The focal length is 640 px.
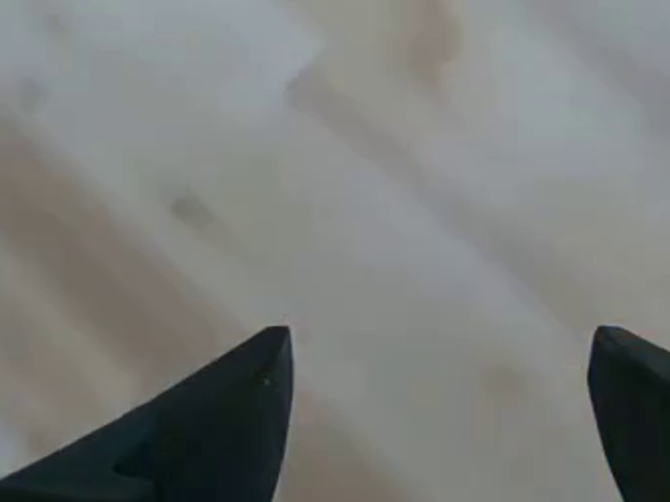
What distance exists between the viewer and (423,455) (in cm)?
19.7

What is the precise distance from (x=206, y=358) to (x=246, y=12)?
119 millimetres

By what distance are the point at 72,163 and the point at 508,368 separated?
167mm

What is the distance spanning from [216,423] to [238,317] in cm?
14.3

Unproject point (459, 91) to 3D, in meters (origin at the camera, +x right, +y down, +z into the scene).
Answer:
(0.040, -0.051, 0.203)

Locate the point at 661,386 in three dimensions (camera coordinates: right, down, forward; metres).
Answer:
(0.042, 0.018, 0.080)

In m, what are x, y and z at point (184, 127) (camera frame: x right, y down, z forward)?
(-0.051, -0.043, 0.227)

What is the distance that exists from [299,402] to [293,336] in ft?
0.07

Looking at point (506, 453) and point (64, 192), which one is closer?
point (506, 453)

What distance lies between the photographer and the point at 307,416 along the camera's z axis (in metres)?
0.21

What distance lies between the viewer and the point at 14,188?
0.794ft

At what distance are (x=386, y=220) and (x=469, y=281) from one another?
0.108 feet

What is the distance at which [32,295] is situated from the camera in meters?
0.24

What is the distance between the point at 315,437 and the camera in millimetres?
206

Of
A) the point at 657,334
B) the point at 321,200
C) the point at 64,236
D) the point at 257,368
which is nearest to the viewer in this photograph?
the point at 257,368

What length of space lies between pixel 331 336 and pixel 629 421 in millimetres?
126

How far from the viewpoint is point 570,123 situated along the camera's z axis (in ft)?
0.64

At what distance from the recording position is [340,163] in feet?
0.69

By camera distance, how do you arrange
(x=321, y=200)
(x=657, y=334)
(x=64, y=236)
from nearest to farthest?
1. (x=657, y=334)
2. (x=321, y=200)
3. (x=64, y=236)

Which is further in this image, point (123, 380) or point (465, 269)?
point (123, 380)

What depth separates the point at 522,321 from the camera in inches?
7.58

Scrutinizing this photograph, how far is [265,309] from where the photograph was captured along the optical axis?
214 millimetres

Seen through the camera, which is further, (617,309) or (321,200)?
(321,200)
